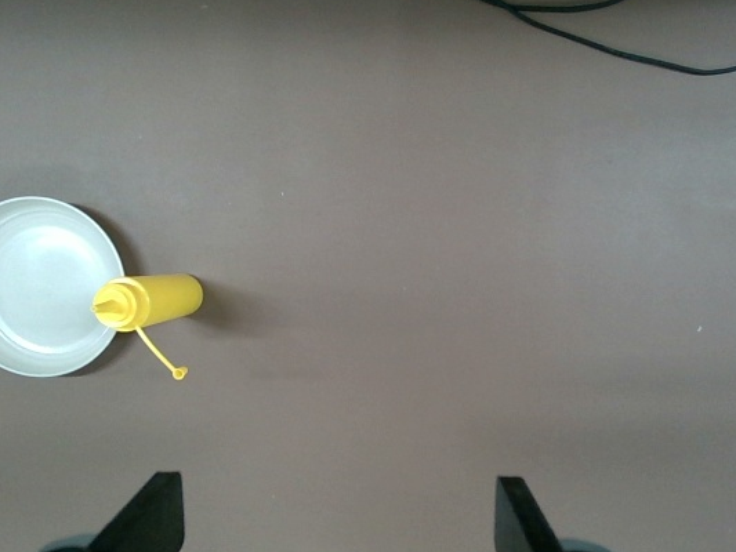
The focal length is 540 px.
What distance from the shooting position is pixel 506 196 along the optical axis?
57.9 centimetres

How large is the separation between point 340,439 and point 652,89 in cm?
51.2

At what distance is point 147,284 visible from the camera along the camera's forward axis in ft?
1.582

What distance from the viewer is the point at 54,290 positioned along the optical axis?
603mm

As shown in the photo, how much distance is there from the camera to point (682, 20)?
0.561 metres

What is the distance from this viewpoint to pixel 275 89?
58.8 cm

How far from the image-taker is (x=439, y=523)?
59.8 centimetres

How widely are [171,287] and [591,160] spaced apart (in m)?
0.456

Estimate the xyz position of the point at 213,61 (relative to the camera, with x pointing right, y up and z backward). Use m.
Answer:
(-0.168, 0.234, -0.590)

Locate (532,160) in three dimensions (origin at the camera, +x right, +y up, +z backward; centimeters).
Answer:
(17.7, 12.4, -57.6)

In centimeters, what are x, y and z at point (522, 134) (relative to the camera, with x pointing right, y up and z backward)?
(16.6, 15.2, -57.6)

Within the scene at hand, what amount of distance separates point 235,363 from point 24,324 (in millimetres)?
244

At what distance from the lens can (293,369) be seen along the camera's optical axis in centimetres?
60.0

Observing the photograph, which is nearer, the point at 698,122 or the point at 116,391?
the point at 698,122

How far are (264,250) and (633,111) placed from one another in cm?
42.6

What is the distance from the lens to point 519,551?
0.119 meters

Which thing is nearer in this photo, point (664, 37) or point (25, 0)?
point (664, 37)

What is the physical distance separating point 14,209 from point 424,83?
466 millimetres

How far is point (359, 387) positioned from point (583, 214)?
310 mm

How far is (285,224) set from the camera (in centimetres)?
59.3
